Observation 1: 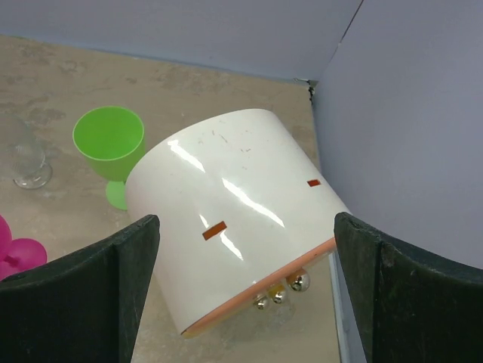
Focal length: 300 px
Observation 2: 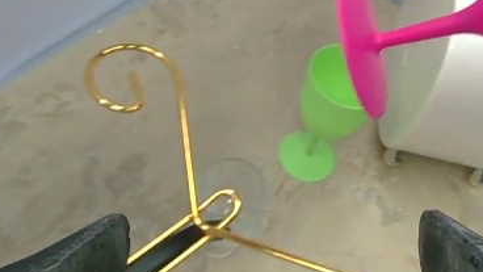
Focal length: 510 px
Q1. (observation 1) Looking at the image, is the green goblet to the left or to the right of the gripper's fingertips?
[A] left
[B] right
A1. [A] left

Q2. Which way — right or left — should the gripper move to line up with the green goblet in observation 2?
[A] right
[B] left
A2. [A] right

